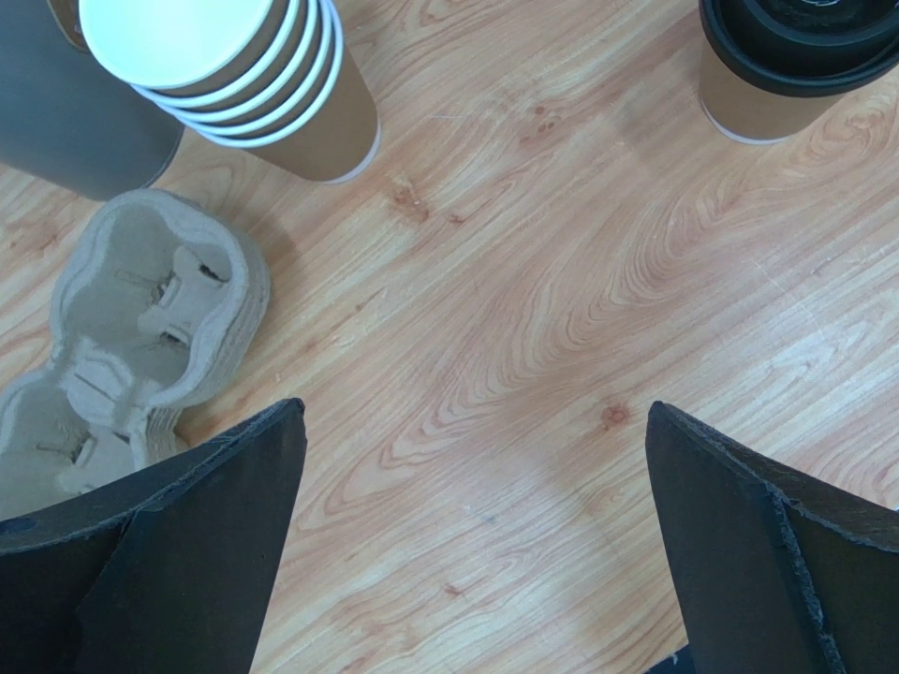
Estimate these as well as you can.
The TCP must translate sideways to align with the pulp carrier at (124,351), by 190 millimetres to the left.
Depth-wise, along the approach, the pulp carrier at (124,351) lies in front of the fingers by 121 millimetres.
